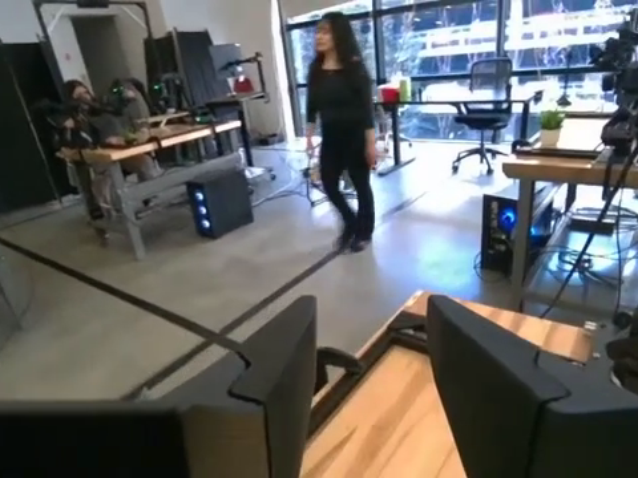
<question>What's the depth of the point at (184,318) in this frame?</question>
<answer>~2.69m</answer>
<question>I want the one farther from the camera, the person at (339,121) or the point at (577,40).</question>
<answer>the point at (577,40)</answer>
<question>From the camera, how far is the point at (104,267)?</question>
<answer>~3.54m</answer>
<question>I want to know how far the point at (479,48) is from the camera.</question>
<answer>~4.68m</answer>
<question>Do you think the point at (275,250) or the point at (15,311) is closer to the camera?</question>
<answer>the point at (15,311)</answer>
<question>How far do you reckon the person at (339,121) is from the point at (479,48)?</question>
<answer>~2.78m</answer>
<question>What's the 3D distance the point at (184,318) to the point at (275,250)?</question>
<answer>~1.02m</answer>
<question>So is the point at (273,63) further from the camera than 3.9m, would you say? (Y/N)</question>
<answer>Y</answer>
